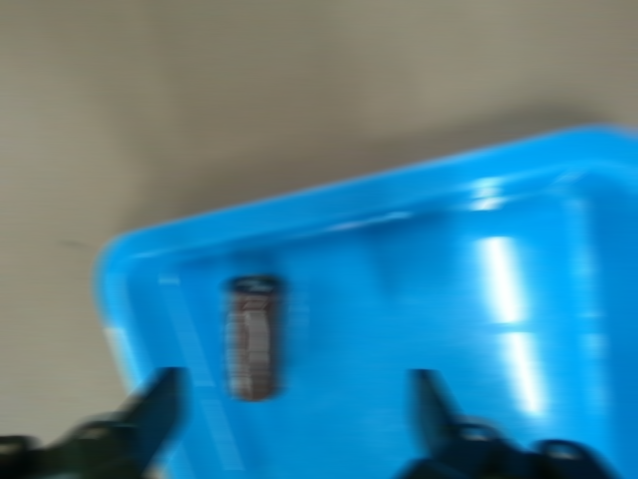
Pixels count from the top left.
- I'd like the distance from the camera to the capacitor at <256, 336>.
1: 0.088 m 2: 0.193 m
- 2: 0.193 m
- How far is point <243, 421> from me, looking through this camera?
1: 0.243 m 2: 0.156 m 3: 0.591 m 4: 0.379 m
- 1: 0.243 m
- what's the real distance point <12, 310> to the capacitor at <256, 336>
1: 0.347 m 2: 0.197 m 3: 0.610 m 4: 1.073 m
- 2: 0.197 m
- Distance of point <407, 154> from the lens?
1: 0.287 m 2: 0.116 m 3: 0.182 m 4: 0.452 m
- 3: 0.182 m
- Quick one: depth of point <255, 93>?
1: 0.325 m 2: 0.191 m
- 2: 0.191 m
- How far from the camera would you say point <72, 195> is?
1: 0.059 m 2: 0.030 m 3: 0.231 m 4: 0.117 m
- 3: 0.231 m
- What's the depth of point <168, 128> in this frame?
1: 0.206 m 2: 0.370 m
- 1: 0.206 m
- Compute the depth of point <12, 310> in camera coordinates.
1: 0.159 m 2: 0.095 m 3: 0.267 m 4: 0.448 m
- 3: 0.267 m
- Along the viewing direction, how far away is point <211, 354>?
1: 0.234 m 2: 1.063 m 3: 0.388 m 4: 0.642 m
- 1: 0.234 m
